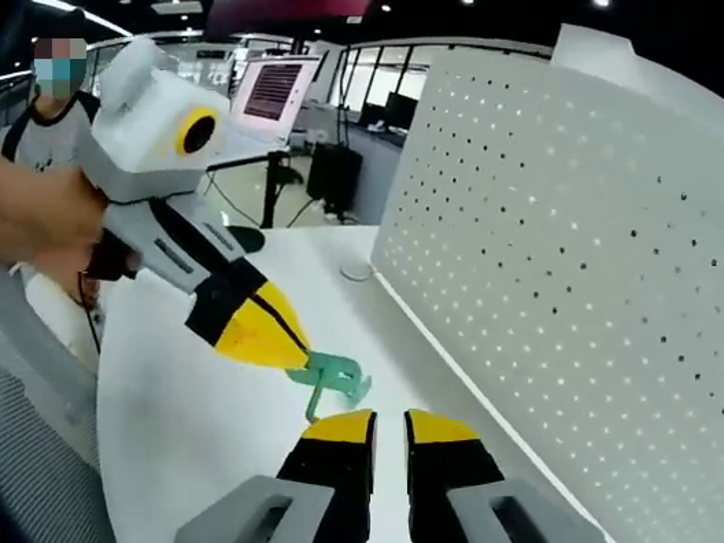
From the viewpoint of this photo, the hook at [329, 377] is 154 millimeters away.
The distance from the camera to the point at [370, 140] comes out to 2294 millimeters.
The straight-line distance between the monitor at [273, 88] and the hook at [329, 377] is 748 millimeters.
